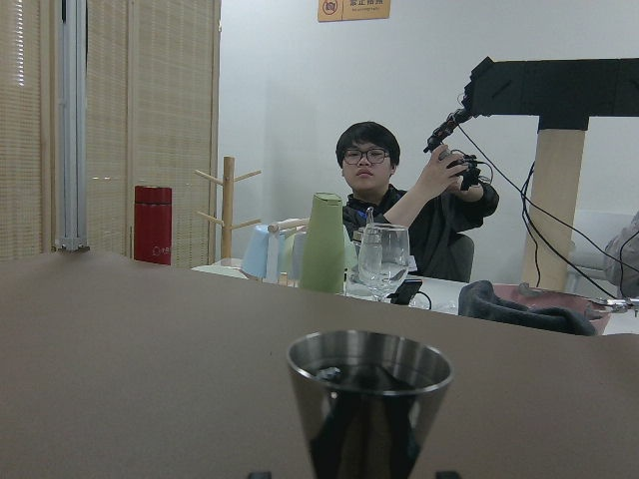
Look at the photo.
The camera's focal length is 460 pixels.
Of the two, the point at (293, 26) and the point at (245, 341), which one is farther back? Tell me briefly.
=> Farther: the point at (293, 26)
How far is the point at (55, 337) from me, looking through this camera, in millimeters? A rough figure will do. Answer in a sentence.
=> It's about 430 millimeters away.
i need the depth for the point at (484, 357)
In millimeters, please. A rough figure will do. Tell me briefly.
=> 444 millimeters from the camera.
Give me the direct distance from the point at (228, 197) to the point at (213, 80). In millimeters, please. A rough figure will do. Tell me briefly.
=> Somewhere around 1050 millimeters.
